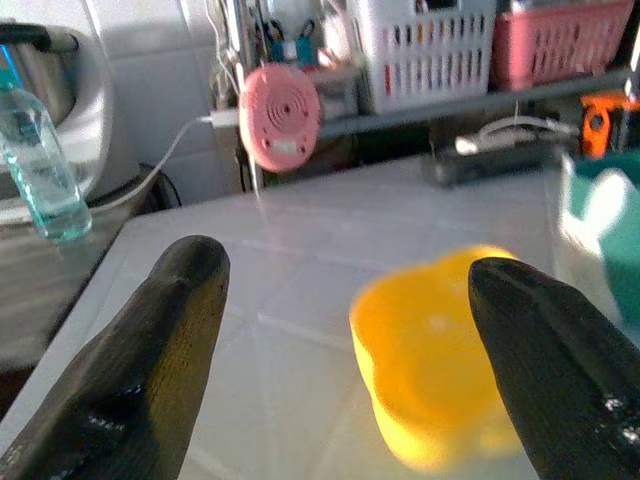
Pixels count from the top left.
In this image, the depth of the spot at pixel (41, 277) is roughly seventeen inches.
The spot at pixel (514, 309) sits three inches from the camera.
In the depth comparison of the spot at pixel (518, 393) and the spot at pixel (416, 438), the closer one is the spot at pixel (518, 393).
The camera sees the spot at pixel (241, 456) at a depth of eight inches.
